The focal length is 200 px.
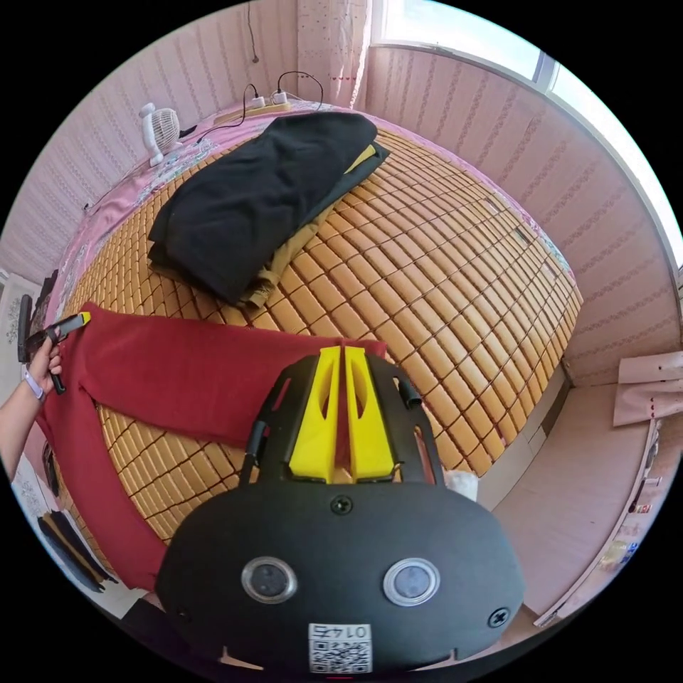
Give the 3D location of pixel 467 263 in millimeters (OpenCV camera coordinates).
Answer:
(152, -102, 203)

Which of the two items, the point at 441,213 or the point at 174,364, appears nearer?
the point at 174,364

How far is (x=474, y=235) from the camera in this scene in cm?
21.6

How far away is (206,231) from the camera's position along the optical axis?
5.68 inches

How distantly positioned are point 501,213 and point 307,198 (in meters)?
0.326

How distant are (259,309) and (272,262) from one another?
0.048m

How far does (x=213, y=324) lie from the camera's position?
0.181m

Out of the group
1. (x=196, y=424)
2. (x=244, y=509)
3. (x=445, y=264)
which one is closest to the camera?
(x=244, y=509)

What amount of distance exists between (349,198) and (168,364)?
30.5 centimetres

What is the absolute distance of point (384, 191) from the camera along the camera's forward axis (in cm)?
23.3

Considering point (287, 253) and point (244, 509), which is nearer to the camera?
point (244, 509)

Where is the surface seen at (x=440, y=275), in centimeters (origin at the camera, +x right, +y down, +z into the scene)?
(10.8, -7.9, 19.7)

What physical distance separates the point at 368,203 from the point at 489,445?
32.0cm

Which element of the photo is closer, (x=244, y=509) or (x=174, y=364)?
(x=244, y=509)

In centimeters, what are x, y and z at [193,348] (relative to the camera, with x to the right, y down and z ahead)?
(-15.7, 0.2, 17.5)

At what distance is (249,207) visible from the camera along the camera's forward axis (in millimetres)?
155

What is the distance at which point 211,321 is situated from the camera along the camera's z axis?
7.29 inches

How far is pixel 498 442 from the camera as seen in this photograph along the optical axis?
0.155 meters

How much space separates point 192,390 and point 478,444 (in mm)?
290

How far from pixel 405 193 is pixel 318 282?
204mm

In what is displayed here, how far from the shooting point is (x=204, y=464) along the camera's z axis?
15.3 centimetres

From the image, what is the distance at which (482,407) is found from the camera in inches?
6.44

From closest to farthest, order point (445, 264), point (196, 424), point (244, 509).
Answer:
point (244, 509)
point (196, 424)
point (445, 264)
